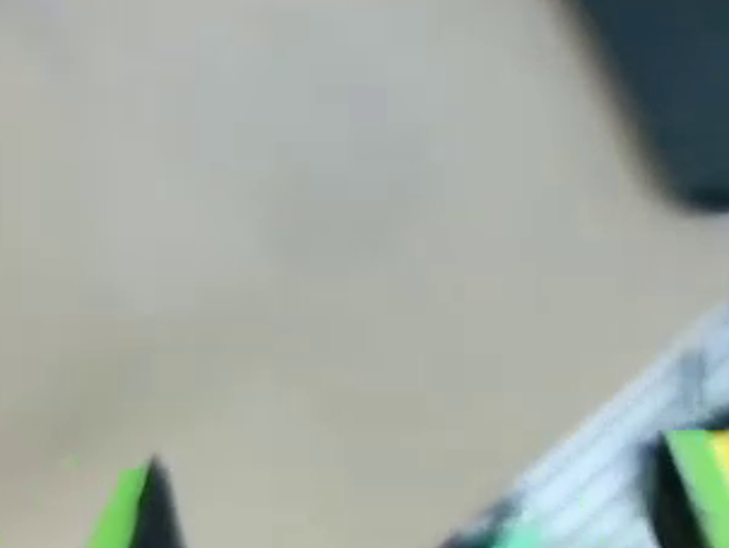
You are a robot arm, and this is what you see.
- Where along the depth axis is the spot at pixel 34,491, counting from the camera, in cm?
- 36.0 cm
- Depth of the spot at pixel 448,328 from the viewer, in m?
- 0.419 m
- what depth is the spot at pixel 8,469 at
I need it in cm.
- 35.4 cm
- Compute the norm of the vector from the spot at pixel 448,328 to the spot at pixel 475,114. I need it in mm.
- 102 mm
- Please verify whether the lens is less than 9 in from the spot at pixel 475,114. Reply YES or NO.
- NO
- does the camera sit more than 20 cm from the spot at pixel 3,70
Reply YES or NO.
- YES
